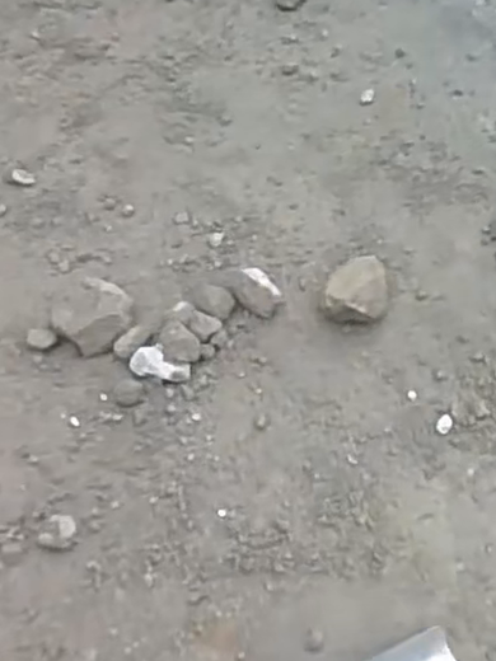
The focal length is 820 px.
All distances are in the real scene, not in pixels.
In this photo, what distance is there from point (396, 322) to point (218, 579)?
46.8 centimetres

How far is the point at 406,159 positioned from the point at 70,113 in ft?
2.225

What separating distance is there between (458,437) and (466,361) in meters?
0.128

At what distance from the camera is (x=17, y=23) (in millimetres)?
1814

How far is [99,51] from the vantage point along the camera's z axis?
1.767 m

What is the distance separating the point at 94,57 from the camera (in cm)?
176.6

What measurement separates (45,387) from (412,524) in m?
0.565

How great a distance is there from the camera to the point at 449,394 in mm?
1172

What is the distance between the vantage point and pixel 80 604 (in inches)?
41.86

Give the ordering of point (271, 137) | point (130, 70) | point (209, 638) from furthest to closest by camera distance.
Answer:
point (130, 70)
point (271, 137)
point (209, 638)

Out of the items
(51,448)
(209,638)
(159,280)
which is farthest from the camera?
(159,280)

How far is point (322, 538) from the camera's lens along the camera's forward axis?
1.064 meters

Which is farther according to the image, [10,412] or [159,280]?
[159,280]

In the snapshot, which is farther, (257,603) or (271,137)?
(271,137)

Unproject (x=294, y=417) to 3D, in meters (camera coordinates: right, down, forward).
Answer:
(0.068, 0.125, 1.178)

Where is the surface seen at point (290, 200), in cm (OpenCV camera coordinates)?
(7.5, -22.5, 142.4)

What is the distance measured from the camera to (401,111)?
1555 mm

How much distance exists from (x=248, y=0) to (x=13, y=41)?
508 mm

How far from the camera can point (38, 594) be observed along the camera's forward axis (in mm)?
1076

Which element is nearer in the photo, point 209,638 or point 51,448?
point 209,638

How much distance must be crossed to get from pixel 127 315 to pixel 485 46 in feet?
3.138

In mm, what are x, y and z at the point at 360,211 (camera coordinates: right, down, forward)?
(192, -201, 1390)

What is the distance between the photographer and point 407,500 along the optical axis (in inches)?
43.03
